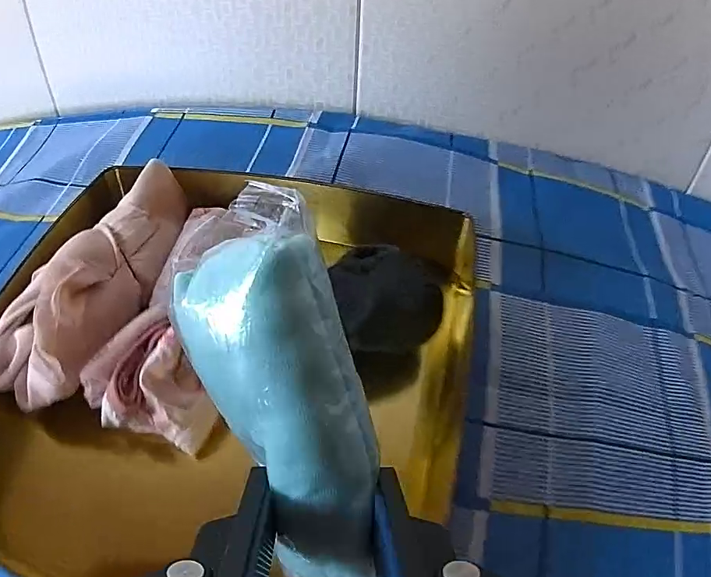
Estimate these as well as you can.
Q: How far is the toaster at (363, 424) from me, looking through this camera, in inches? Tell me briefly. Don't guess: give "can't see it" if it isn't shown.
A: can't see it
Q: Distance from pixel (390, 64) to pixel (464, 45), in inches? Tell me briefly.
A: The estimated distance from pixel (390, 64) to pixel (464, 45) is 2.9 in.
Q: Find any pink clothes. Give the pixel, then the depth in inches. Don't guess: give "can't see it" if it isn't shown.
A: (97, 331), 9.9 in
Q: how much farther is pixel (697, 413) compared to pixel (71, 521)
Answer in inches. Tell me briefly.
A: The depth gap between pixel (71, 521) and the farther pixel (697, 413) is 2.7 in.
